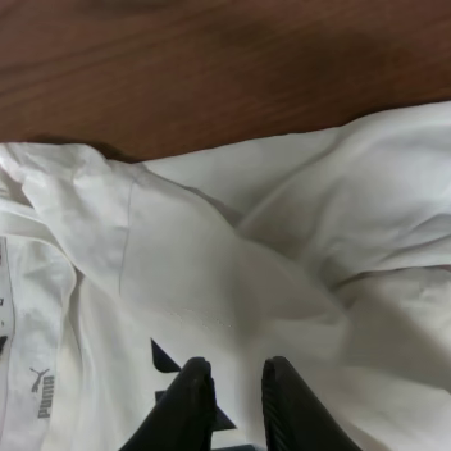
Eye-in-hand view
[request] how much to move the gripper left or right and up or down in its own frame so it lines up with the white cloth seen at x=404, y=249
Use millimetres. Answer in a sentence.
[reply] Aligning the claw with the white cloth seen at x=404, y=249 in the end effector's frame takes 80mm to the right and 23mm down.
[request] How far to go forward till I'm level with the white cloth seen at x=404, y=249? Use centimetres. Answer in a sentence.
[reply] Ignoring sideways offset, the white cloth seen at x=404, y=249 is ahead of the fingertips along the tool axis by 10.5cm.
